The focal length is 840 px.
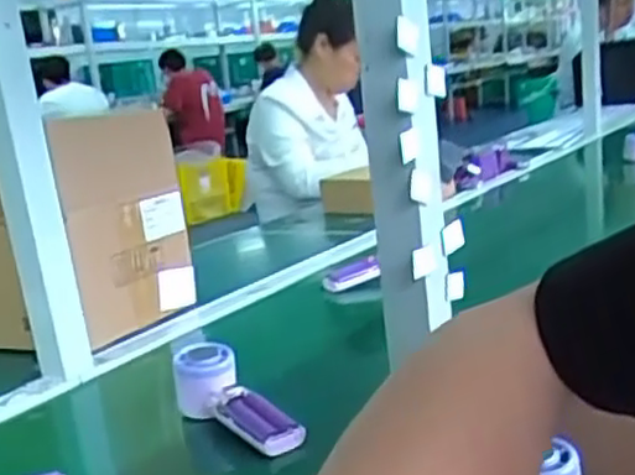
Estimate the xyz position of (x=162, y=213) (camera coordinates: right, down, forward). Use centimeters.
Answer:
(-19.7, -3.0, 109.3)

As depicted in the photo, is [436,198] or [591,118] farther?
[591,118]

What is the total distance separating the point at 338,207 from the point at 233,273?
0.320m

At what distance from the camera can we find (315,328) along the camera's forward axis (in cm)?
111.3

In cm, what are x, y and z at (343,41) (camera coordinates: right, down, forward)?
(7.2, -52.8, 231.1)

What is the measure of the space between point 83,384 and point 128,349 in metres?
0.092

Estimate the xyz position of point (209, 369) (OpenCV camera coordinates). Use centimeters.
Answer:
(-9.9, 12.1, 77.5)

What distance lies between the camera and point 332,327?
1.111 m

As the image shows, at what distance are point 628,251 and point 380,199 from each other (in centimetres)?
29.8

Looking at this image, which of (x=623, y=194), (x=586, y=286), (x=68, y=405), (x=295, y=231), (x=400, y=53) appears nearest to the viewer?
(x=586, y=286)

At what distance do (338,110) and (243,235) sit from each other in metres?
0.798

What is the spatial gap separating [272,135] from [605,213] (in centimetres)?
96.2

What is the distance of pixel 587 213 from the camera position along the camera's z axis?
228.4 centimetres

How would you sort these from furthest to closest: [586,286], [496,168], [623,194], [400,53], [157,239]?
1. [623,194]
2. [496,168]
3. [157,239]
4. [400,53]
5. [586,286]

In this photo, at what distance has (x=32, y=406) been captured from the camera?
0.862 m

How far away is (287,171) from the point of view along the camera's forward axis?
2.121m

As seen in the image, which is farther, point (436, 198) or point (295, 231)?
point (295, 231)

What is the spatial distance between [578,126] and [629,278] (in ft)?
7.731

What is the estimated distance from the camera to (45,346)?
3.070 feet

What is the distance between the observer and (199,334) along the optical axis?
1069mm

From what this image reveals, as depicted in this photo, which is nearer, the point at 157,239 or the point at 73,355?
the point at 73,355

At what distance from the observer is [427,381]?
0.325 metres

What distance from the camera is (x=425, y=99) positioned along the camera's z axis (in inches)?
25.08
